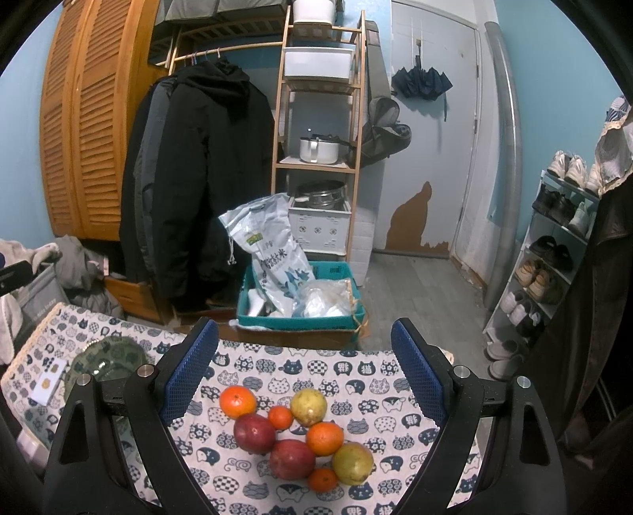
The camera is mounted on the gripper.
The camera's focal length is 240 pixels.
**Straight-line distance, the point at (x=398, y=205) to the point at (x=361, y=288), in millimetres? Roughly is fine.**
675 millimetres

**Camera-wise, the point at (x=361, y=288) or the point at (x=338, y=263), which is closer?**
the point at (x=338, y=263)

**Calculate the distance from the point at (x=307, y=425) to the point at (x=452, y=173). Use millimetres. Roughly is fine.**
1772 millimetres

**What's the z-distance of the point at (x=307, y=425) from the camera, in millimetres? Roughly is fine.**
331 millimetres

